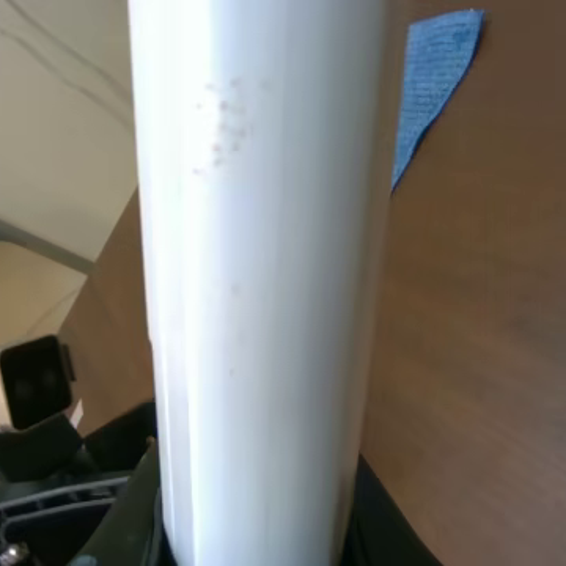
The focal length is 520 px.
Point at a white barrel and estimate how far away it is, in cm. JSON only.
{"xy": [258, 71], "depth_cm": 4.9}
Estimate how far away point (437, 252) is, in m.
0.394
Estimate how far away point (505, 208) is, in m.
0.367
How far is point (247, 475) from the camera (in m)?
0.063
